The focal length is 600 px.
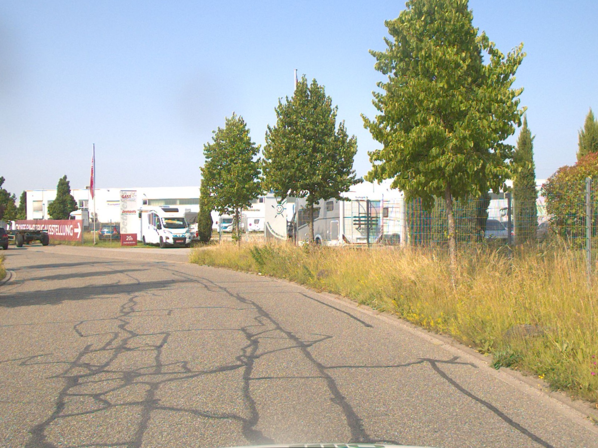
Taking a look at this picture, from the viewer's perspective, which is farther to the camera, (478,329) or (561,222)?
(561,222)

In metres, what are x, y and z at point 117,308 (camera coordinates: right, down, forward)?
(-3.19, 1.41, 10.63)

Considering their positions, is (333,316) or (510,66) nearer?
(333,316)

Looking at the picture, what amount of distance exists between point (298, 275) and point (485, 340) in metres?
9.09

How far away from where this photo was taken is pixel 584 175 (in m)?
11.5

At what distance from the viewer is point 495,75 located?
974 cm

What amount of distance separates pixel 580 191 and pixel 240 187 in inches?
565

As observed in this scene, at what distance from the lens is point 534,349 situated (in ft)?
19.1

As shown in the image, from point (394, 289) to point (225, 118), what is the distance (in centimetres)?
1583

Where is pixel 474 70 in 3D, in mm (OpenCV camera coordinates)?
(3043, -2541, 10425)

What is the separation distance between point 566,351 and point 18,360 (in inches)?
227

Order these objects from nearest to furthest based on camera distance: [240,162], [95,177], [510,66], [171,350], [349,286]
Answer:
[171,350]
[510,66]
[349,286]
[240,162]
[95,177]

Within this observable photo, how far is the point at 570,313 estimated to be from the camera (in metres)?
6.28

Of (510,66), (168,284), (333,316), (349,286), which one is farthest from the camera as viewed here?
(168,284)

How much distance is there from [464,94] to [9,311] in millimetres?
8724

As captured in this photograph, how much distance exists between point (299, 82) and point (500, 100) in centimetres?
890

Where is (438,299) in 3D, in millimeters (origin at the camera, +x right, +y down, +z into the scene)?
(2100, 1083, 9067)

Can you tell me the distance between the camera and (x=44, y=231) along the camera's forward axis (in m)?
51.2

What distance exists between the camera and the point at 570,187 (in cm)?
1168

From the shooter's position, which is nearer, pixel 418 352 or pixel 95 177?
pixel 418 352

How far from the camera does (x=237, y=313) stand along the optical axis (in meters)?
9.87

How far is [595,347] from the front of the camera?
5.64 meters

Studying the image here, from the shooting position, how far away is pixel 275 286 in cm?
1432
